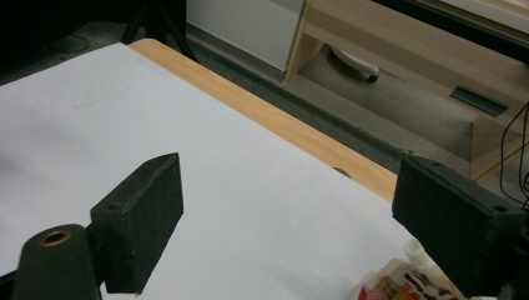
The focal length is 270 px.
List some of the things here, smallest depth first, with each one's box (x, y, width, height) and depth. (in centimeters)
snack bag: [358, 240, 107, 60], 24.4 cm
white paper sheet: [0, 44, 410, 256], 38.0 cm
wooden desk: [286, 0, 243, 180], 119.8 cm

